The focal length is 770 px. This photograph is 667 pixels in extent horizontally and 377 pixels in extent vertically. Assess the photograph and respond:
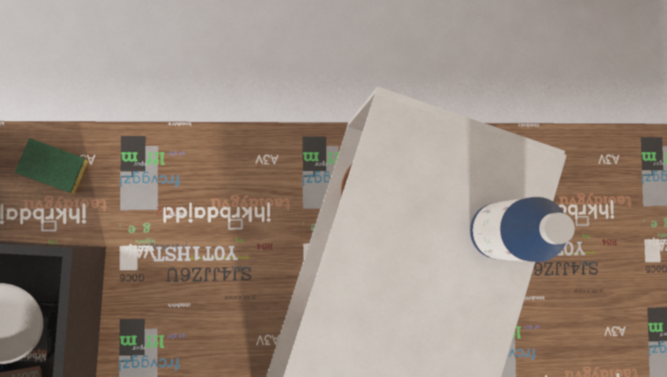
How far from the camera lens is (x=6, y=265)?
114.4 cm

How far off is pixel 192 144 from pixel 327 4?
83.6 centimetres

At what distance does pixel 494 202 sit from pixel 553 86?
3.625 feet

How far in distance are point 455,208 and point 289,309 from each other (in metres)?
0.362

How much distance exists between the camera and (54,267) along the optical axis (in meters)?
1.150

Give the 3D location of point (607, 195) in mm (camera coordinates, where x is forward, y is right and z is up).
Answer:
(1251, 443, -12)

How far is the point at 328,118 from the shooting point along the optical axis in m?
1.883

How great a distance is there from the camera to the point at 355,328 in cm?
91.1

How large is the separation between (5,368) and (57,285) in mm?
135

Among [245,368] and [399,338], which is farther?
[245,368]

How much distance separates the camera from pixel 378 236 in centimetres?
92.1

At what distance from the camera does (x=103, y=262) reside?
3.771 ft

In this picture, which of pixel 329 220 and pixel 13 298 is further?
pixel 329 220

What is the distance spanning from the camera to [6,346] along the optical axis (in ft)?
3.367

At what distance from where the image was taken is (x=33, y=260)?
1.148 m

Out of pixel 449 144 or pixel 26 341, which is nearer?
pixel 449 144

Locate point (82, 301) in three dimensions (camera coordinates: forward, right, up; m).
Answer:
(1.024, -0.331, -0.149)
